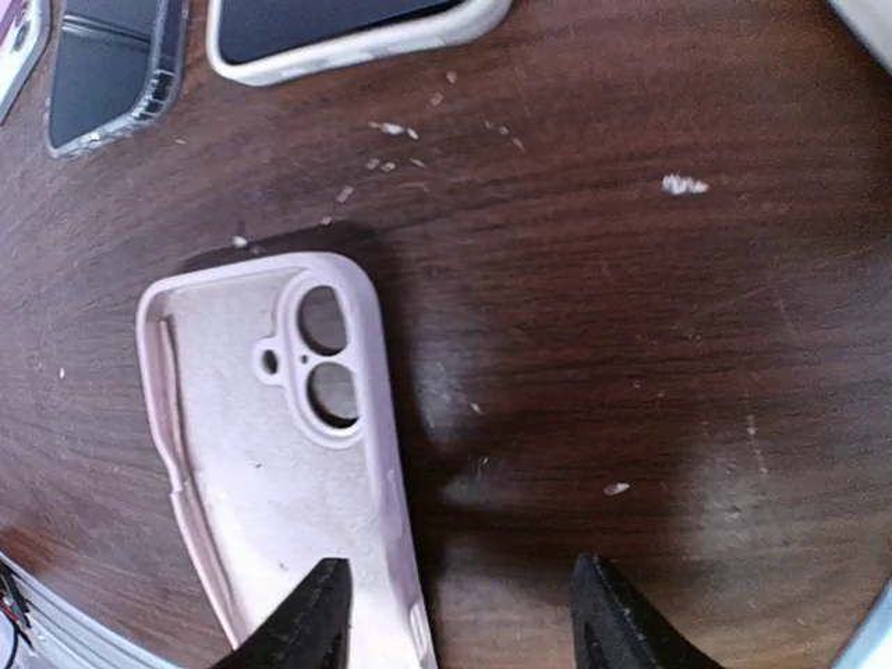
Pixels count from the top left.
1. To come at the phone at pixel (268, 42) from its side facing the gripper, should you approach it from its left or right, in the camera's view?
right
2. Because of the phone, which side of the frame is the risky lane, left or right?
left
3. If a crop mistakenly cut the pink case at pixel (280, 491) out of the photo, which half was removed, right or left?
left
